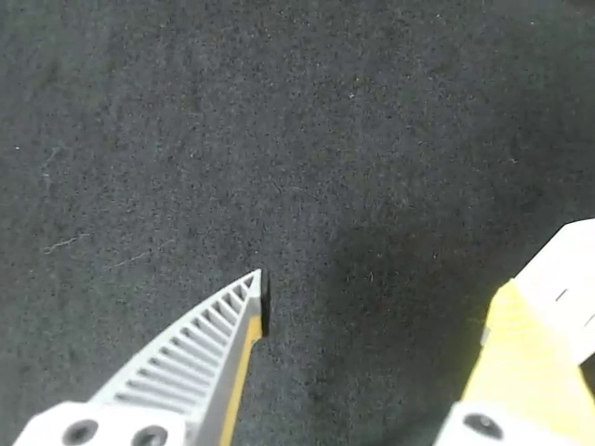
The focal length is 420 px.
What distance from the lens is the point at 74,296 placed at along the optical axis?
17.2 centimetres

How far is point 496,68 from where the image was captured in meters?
0.171

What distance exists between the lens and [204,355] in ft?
0.301

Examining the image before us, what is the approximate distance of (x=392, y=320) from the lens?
0.528 ft

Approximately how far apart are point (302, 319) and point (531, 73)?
0.437 ft

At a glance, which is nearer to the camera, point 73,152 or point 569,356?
point 569,356

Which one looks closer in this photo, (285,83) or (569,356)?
(569,356)

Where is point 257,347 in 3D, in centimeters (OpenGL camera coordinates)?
(-1.1, -5.0, -16.4)

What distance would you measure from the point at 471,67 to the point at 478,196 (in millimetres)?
53

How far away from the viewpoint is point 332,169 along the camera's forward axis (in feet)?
0.559

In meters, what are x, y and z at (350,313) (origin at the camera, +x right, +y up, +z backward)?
(0.024, -0.037, -0.162)

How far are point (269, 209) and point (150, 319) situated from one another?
64 millimetres

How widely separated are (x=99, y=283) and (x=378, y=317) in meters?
0.112

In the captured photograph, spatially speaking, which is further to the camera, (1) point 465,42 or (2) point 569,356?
(1) point 465,42

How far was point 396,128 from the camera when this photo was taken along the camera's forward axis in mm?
171

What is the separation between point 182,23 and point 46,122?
7.3cm

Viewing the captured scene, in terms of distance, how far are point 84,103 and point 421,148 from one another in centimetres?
14.3

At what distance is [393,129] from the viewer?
17.1cm

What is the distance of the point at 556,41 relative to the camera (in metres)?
0.170

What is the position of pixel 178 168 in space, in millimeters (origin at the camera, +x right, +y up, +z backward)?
(-45, 20, -175)

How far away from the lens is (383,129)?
6.73 inches
